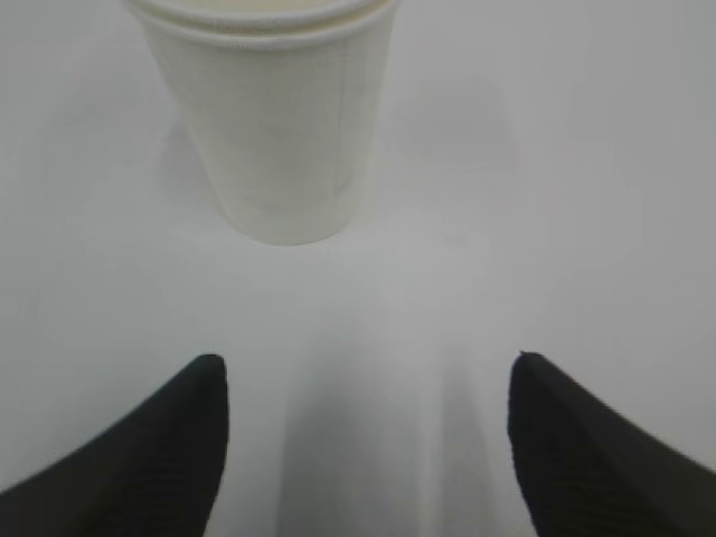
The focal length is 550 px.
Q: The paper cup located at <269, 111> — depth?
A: 142mm
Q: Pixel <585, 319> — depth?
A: 179mm
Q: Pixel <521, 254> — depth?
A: 196mm
